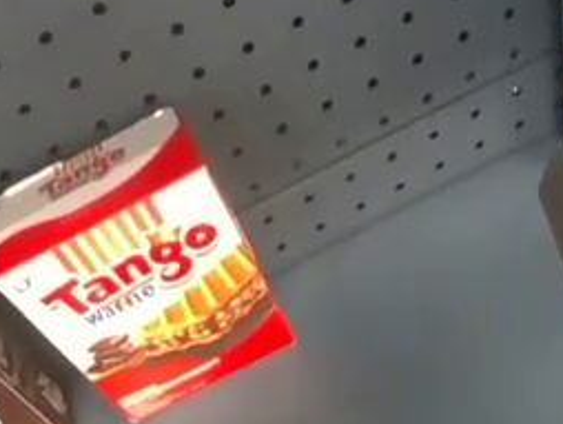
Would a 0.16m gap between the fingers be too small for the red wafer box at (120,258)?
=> no
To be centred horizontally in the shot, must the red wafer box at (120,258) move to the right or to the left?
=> right
